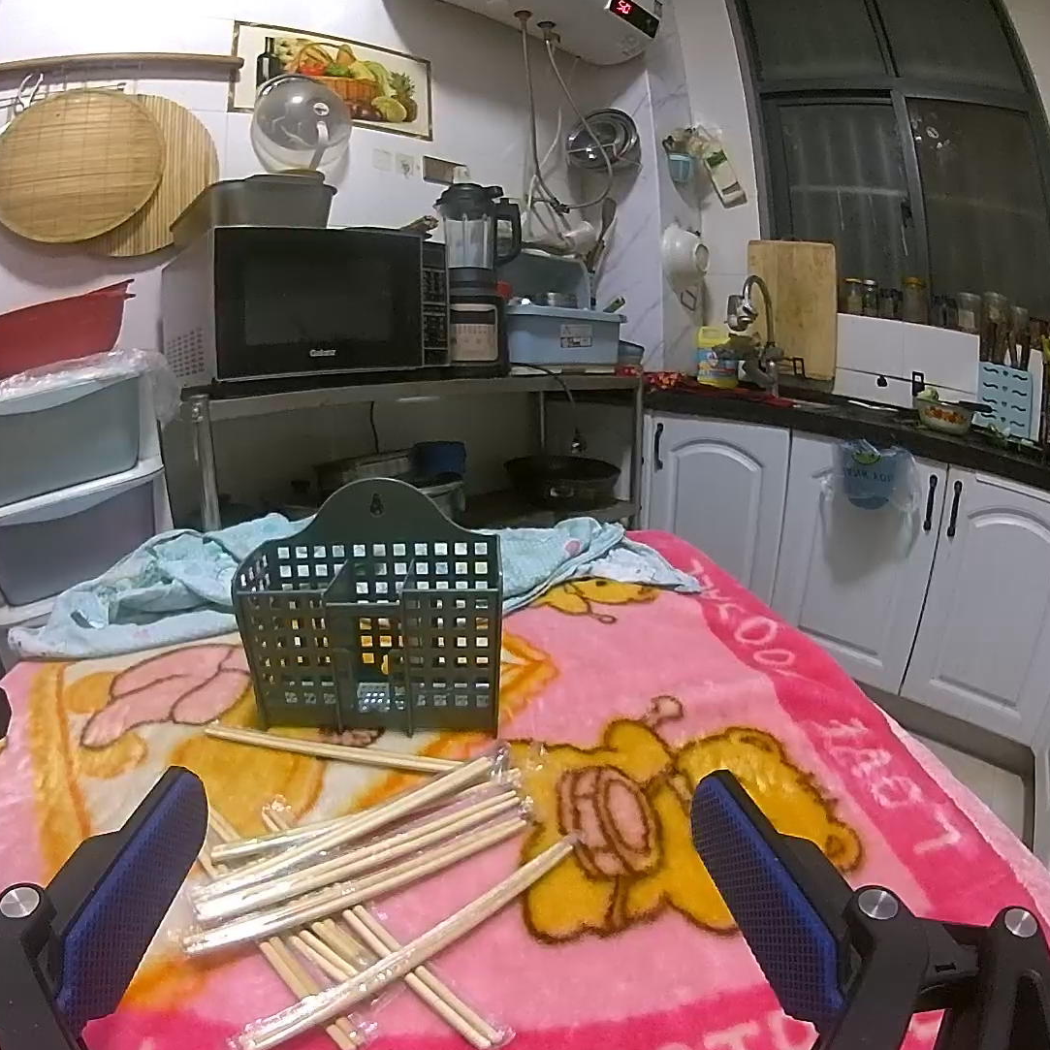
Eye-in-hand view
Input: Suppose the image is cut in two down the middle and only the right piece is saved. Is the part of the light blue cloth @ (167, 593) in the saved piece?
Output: no
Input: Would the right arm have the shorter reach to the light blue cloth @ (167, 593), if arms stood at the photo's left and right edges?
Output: no
